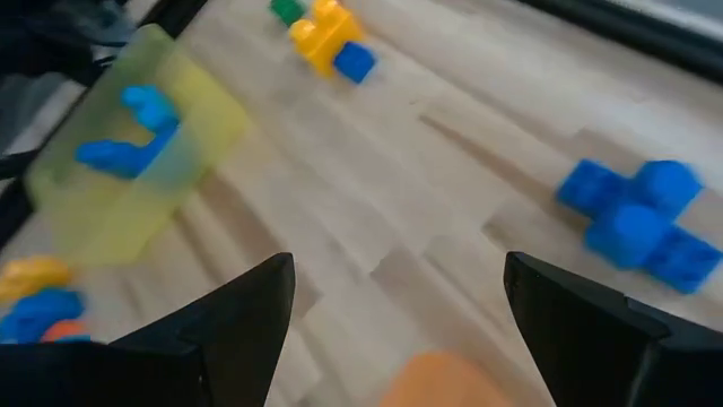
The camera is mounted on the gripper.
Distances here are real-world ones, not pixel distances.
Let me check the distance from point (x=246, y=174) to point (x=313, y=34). 6.5 in
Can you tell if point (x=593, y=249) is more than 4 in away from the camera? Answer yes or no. Yes.
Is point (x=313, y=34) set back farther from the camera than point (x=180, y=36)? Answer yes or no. No.
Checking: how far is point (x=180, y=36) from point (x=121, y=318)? approx 15.8 in
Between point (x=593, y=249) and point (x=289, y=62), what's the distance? About 14.5 in apart.
